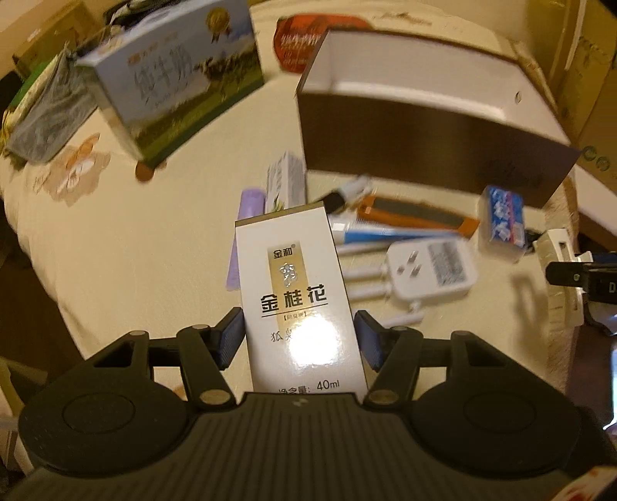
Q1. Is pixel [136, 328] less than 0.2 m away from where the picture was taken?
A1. no

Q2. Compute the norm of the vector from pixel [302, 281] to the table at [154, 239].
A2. 0.271 m

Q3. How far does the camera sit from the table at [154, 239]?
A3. 0.339 m

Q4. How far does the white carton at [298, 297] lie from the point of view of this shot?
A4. 0.144 m

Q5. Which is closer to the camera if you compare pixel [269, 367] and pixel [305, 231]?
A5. pixel [269, 367]

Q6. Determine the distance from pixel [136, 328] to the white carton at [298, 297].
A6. 0.241 m

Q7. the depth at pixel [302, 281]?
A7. 0.147 m

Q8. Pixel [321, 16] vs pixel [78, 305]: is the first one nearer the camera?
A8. no

